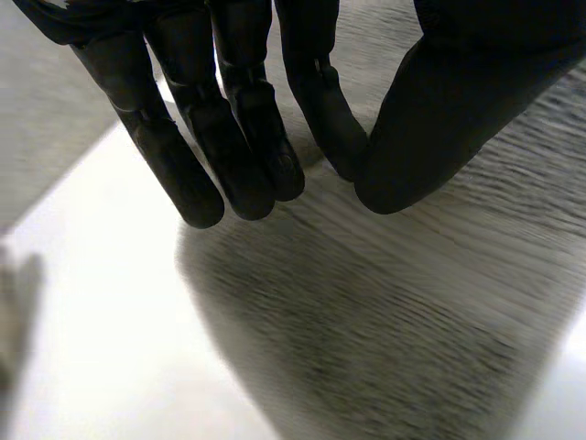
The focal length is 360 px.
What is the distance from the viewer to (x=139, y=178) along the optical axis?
0.33 metres

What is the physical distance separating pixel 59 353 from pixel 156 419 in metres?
0.11

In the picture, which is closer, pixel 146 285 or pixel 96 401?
pixel 96 401

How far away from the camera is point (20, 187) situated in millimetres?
484

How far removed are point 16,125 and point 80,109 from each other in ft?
0.27

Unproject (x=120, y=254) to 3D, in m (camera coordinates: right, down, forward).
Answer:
(-0.125, 0.023, 0.258)

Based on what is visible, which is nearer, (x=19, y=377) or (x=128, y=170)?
(x=19, y=377)

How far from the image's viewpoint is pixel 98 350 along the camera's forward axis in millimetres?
202

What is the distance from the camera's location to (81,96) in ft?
1.69

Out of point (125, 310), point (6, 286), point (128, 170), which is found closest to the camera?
point (125, 310)

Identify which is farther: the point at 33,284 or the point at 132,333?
the point at 33,284

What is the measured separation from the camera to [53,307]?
0.840 feet

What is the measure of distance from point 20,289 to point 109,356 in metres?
0.17

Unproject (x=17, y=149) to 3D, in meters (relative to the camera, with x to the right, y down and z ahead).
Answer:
(-0.368, -0.098, 0.475)

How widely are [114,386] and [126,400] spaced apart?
14mm

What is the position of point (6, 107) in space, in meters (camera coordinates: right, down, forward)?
(-0.371, -0.149, 0.460)

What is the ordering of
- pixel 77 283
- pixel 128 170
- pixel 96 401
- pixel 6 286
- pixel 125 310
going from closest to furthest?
pixel 96 401
pixel 125 310
pixel 77 283
pixel 6 286
pixel 128 170

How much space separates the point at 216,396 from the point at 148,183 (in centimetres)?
21.8

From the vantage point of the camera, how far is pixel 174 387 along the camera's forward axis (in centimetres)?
15.9

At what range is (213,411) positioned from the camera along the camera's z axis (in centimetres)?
14.2

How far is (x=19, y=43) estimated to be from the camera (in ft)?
1.50

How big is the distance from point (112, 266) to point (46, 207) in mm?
239

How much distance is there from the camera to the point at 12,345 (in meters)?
0.24
